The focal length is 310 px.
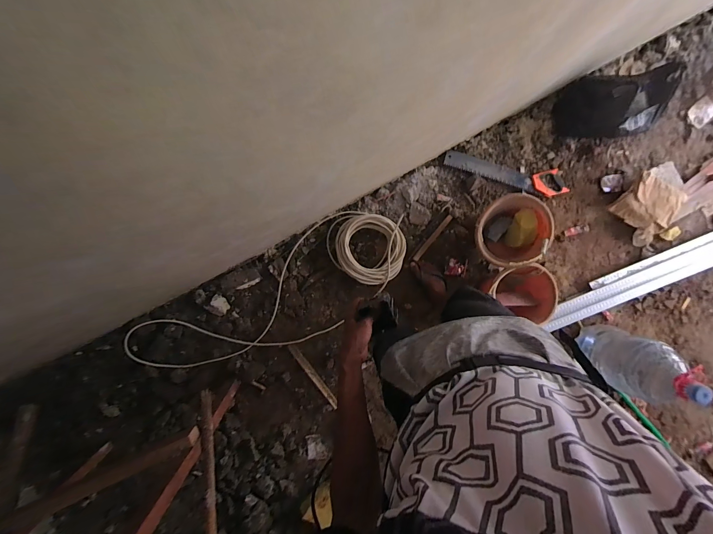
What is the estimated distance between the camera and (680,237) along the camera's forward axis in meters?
1.413

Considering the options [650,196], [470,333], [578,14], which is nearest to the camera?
[470,333]

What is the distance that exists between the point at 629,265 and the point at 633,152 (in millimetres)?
521

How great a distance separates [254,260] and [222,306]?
0.237m

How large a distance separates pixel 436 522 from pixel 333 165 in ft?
2.230

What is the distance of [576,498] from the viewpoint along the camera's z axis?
0.671 feet

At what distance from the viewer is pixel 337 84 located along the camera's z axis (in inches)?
17.06

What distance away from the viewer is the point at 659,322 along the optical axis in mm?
1432

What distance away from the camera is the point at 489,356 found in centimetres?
45.2

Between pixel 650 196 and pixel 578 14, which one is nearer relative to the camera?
pixel 578 14

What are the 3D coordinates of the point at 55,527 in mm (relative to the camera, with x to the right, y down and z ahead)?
(-1097, 951, 1121)

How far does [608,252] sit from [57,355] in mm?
2355

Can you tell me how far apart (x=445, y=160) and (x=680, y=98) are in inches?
45.26

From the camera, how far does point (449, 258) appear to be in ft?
4.518

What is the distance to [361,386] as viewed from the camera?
0.554 meters

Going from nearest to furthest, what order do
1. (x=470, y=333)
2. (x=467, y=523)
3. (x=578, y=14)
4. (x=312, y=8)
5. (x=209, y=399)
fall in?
(x=467, y=523) < (x=312, y=8) < (x=470, y=333) < (x=578, y=14) < (x=209, y=399)

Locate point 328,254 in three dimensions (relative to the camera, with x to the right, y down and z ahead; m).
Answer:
(-0.125, -0.057, 1.368)

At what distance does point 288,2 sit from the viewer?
0.278m

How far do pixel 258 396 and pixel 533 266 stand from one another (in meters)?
1.267

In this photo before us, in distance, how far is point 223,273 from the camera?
1.290 m

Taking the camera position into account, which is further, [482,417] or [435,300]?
[435,300]

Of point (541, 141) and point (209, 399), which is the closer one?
point (209, 399)

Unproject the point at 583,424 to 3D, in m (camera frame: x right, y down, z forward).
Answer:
(0.226, 0.156, 0.305)
